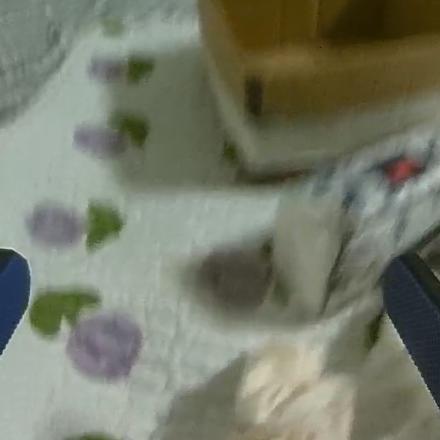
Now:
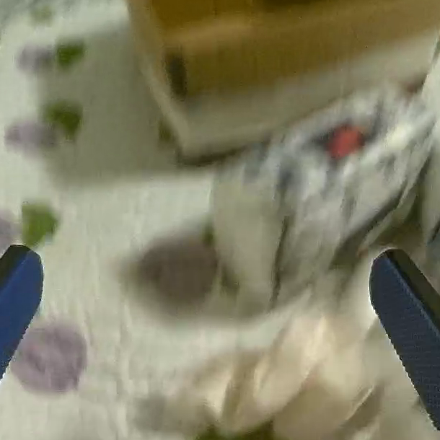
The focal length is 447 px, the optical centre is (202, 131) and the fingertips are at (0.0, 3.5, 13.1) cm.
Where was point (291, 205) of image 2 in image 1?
[352, 222]
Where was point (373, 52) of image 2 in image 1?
[428, 92]
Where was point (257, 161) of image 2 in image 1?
[325, 180]
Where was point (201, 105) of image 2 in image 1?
[272, 126]
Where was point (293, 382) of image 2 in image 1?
[329, 386]
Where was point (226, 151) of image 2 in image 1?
[287, 172]
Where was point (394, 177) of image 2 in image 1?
out of view
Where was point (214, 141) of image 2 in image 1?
[278, 161]
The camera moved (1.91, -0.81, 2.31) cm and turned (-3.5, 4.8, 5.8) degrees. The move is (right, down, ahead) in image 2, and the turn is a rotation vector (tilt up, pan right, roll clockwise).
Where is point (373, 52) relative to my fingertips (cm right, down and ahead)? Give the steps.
Same point in image 1: (428, 92)
Lens distortion: too large to triangulate
Depth by eye ≈ 28.2 cm
Right of the camera ≈ 11.5 cm
Down from the camera ≈ -5.4 cm
From the fingertips = (right, down, depth) − fingertips = (11.5, -5.4, 28.2) − (0.0, 3.5, 13.1) = (11.5, -8.9, 15.1) cm
Would closing now pinch that exact spot? no
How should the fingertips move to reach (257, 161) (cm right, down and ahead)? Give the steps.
Same point in image 1: (325, 180)
Lens distortion: too large to triangulate
Depth by eye ≈ 19.8 cm
Right of the camera = (x − centre x) × depth / focal length = (257 − 202) × 19.8 / 447 = 2.4 cm
Down from the camera = (y − centre y) × depth / focal length = (161 − 131) × 19.8 / 447 = 1.3 cm
From the fingertips = (right, down, depth) − fingertips = (2.4, 1.3, 19.8) − (0.0, 3.5, 13.1) = (2.4, -2.2, 6.7) cm
Would closing now pinch that exact spot? no
